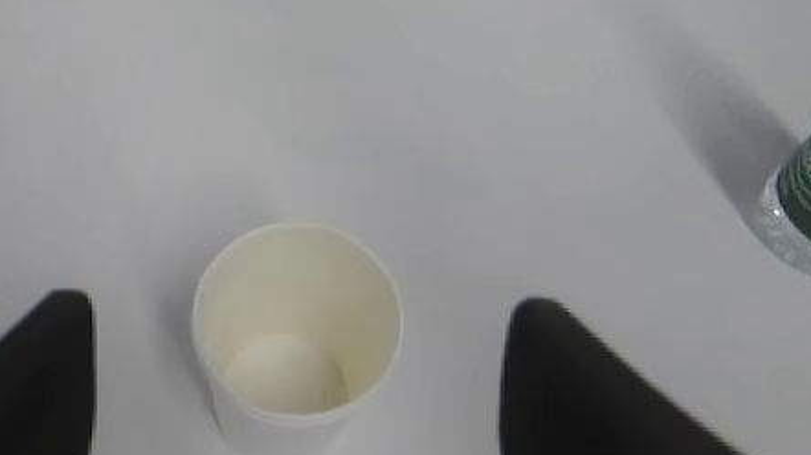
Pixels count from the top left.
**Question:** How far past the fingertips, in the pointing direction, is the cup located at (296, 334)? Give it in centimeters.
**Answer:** ~22.7 centimeters

